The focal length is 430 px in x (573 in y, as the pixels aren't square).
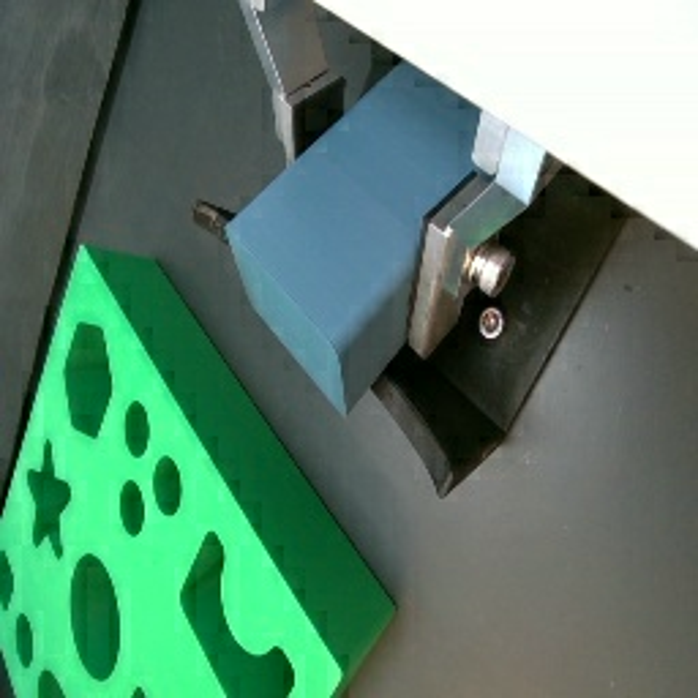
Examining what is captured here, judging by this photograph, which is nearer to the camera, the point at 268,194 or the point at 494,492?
the point at 268,194

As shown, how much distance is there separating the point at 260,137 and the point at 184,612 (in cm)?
19.2

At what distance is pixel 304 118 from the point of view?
0.465 feet

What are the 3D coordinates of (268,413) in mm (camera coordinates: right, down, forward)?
(-40, 26, 240)

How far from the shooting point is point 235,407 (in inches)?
9.12

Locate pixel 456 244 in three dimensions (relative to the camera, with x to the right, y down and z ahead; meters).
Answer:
(0.030, -0.021, 0.111)

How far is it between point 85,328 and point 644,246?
0.286 meters

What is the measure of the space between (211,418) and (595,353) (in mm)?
171

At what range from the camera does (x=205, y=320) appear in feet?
0.875

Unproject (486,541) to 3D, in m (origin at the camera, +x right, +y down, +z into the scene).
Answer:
(0.061, 0.059, 0.178)

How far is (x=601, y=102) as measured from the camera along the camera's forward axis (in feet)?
0.205

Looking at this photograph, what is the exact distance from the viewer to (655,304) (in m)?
0.148

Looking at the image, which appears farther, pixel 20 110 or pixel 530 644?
pixel 20 110

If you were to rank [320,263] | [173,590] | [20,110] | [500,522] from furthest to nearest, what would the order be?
[20,110] > [173,590] > [500,522] > [320,263]

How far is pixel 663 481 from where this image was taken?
0.147m

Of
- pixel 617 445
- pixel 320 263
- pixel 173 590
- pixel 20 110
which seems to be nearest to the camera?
pixel 320 263

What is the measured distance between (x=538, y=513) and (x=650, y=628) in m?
0.044

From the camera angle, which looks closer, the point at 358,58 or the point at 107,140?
the point at 358,58

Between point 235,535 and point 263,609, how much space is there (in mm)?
26

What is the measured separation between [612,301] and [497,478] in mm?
67

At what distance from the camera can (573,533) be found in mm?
161

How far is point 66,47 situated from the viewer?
301 millimetres

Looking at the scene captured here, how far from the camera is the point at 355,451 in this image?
0.211 metres
